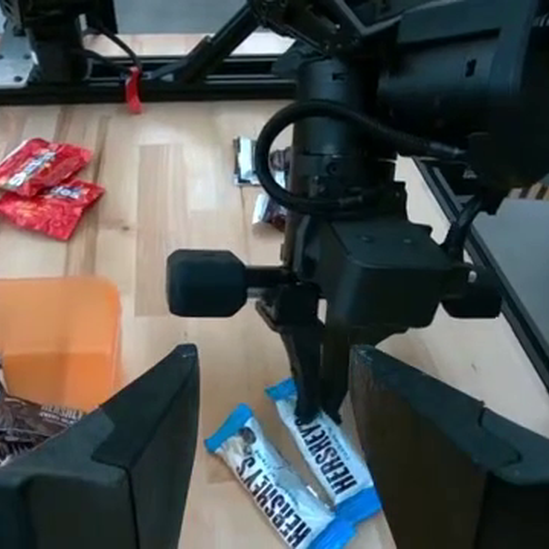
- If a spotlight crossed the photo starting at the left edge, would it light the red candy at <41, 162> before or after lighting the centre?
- before
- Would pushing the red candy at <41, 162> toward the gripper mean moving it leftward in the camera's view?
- no
